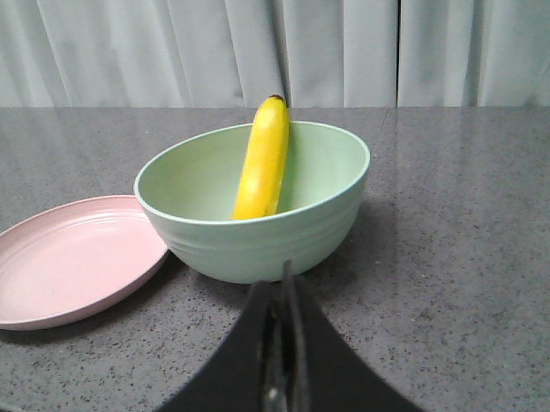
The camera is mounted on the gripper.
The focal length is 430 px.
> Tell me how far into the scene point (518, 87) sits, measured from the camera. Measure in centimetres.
about 66.6 centimetres
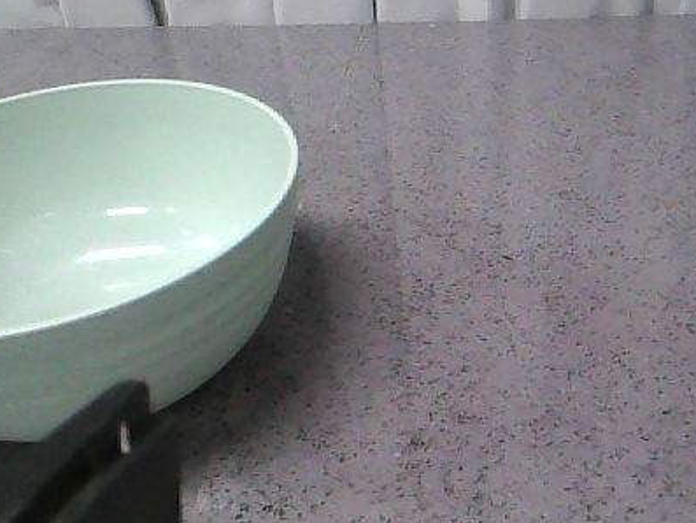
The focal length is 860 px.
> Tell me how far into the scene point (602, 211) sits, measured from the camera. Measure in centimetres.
about 48.4 centimetres
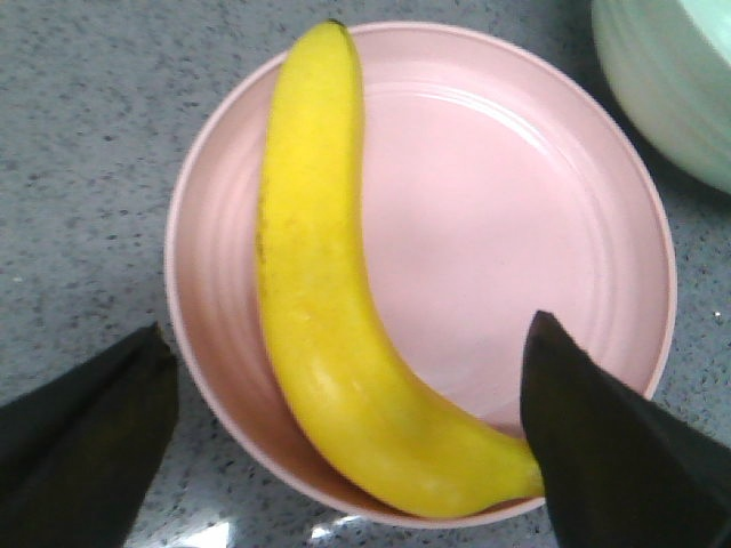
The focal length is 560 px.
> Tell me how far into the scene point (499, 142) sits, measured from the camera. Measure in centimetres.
about 25.0 centimetres
